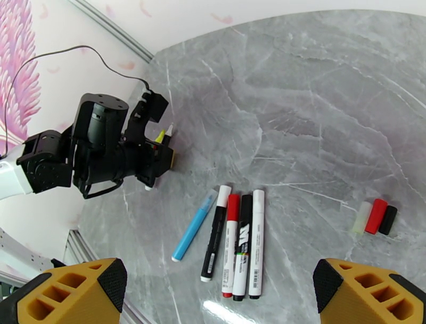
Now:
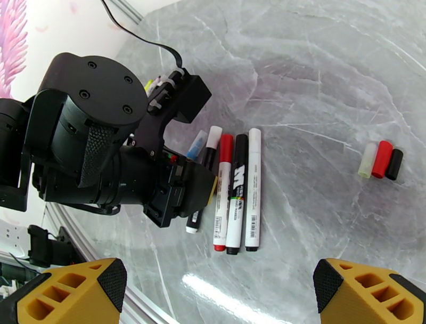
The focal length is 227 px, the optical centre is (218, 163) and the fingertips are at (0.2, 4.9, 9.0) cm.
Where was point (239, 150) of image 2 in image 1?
[245, 209]
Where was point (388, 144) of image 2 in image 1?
[383, 202]
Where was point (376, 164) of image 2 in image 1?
[370, 222]
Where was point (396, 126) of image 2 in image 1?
[393, 179]
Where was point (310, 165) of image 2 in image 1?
[308, 224]
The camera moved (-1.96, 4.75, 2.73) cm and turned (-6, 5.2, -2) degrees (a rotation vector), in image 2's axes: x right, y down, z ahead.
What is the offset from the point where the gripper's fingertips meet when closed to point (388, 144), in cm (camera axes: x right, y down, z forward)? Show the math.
Match in image 1: (383, 202)
Lens distortion: too large to triangulate
Depth by eye ≈ 18.6 cm
Right of the camera ≈ 18.2 cm
Down from the camera ≈ -2.0 cm
Offset = (right, down, depth) - fingertips = (18.2, -2.0, 18.6) - (0.2, 4.9, 9.0) = (18.0, -6.9, 9.6) cm
Between the fingers? no
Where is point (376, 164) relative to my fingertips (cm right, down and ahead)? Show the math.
Match in image 1: (370, 222)
Lens distortion: small
With the camera's turn undone = (370, 222) rotated by (6, -5.2, 2) degrees = (337, 199)
Shift in x = 337 - 376 = -39 px
Pixels from centre = 337 - 218 = 119 px
Depth = (focal length × move right - pixels from centre × move ahead) / shift = (227 × (-1.96) - 119 × 2.73) / (-39) = (-444.92 - 324.87) / (-39) = -769.79 / (-39) = 19.7 cm
Right of the camera ≈ 17.1 cm
Down from the camera ≈ 0.2 cm
Offset = (right, down, depth) - fingertips = (17.1, 0.2, 19.7) - (0.2, 4.9, 9.0) = (16.9, -4.7, 10.7) cm
Between the fingers? no
